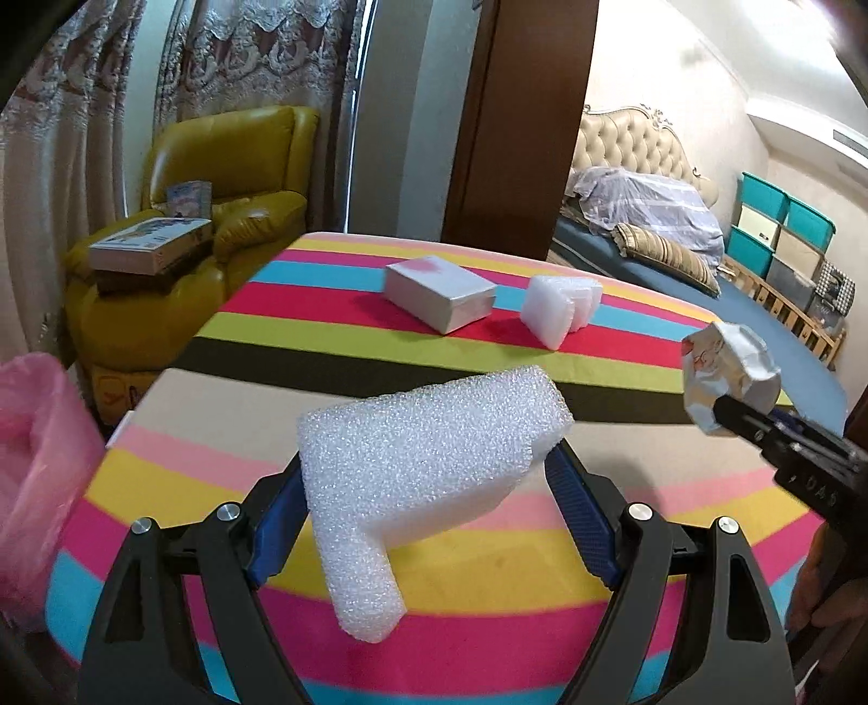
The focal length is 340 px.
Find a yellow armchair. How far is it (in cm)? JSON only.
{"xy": [217, 179], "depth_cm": 101.6}
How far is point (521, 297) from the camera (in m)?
0.379
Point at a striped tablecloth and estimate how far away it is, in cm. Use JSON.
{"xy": [326, 337], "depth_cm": 26.8}
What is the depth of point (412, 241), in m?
0.483
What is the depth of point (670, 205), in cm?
144.7
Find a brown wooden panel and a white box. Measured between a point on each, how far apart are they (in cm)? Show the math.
Brown wooden panel: at (521, 120), depth ~ 57.0 cm
White box: at (440, 293), depth ~ 27.8 cm
Difference in the image plane ~ 49.2 cm
Depth difference = 57.0 - 27.8 = 29.2 cm
Total distance = sqrt(difference in the image plane**2 + depth difference**2) = sqrt(49.2**2 + 29.2**2) = 57.2 cm
